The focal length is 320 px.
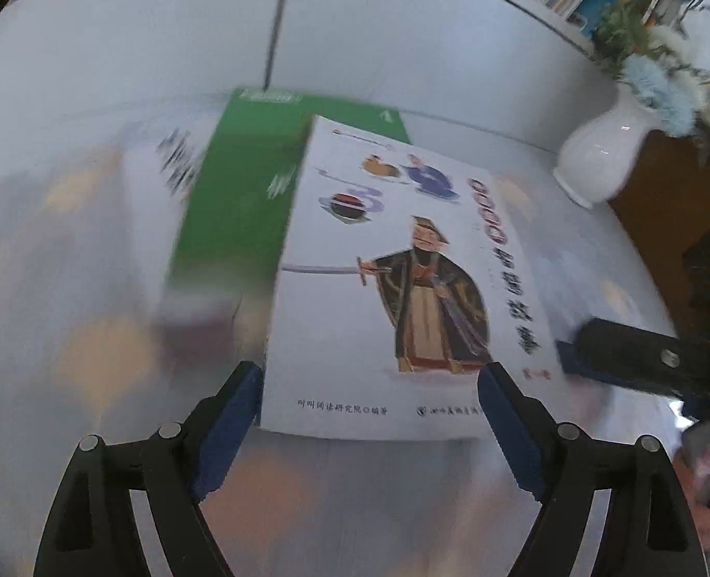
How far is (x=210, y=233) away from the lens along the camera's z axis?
0.520 ft

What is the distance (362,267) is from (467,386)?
0.274 ft

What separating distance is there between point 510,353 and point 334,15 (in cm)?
30.6

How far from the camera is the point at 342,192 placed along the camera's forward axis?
7.63 inches

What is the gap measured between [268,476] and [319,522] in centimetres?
2.9

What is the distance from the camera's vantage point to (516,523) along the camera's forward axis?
11.7 centimetres

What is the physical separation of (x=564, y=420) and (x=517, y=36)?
36.7 cm

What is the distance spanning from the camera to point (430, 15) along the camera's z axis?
0.694 ft

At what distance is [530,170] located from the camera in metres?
0.315

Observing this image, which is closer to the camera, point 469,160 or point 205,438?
point 205,438

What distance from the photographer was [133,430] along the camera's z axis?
0.103m

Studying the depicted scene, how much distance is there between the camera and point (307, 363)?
0.443 ft

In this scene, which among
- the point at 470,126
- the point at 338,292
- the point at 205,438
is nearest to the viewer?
the point at 205,438

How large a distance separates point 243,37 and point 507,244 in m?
0.291

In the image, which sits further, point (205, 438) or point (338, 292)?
point (338, 292)

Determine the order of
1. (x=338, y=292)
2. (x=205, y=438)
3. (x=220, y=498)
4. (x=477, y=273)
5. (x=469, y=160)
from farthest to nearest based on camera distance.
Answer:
(x=469, y=160) → (x=477, y=273) → (x=338, y=292) → (x=220, y=498) → (x=205, y=438)

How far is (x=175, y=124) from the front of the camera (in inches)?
8.10

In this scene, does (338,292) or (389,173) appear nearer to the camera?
(338,292)

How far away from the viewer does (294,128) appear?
0.732 feet

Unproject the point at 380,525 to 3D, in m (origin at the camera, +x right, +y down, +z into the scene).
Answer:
(0.010, 0.104, 0.110)

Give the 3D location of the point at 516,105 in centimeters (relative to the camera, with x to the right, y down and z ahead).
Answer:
(20.2, -23.2, 31.4)

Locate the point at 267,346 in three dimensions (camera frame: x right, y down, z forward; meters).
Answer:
(-0.039, 0.025, 0.135)

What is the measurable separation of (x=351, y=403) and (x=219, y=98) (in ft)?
0.929
